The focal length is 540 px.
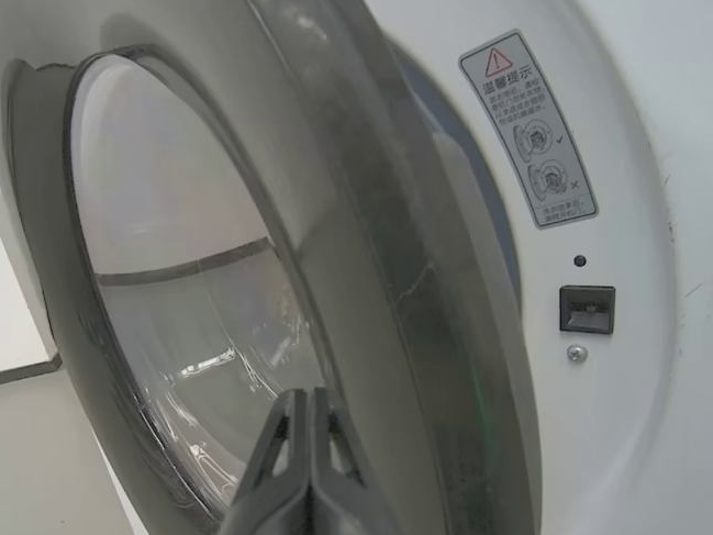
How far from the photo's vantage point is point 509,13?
0.849 ft

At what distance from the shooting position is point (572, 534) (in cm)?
30.7

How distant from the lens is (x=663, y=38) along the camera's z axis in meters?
0.22

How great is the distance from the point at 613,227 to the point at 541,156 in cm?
4.6

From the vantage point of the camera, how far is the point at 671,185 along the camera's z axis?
0.24 meters

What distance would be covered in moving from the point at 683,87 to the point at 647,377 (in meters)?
0.13

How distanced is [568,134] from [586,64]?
0.03 m

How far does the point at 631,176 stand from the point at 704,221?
3.5 centimetres

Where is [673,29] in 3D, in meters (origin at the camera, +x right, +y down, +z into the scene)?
(0.110, -0.082, 0.216)

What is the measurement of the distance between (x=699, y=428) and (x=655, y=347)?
0.04 metres

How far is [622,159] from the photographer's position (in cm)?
25.1

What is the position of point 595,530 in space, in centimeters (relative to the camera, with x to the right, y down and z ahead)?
(13.2, 14.5, 29.4)

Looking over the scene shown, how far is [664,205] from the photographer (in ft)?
0.81

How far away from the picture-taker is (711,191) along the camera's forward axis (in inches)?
8.85

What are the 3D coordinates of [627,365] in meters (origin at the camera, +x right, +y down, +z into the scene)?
(0.129, 0.048, 0.271)

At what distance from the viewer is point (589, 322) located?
278 millimetres

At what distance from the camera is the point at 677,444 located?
25.7 cm

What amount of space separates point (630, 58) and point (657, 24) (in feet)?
0.04
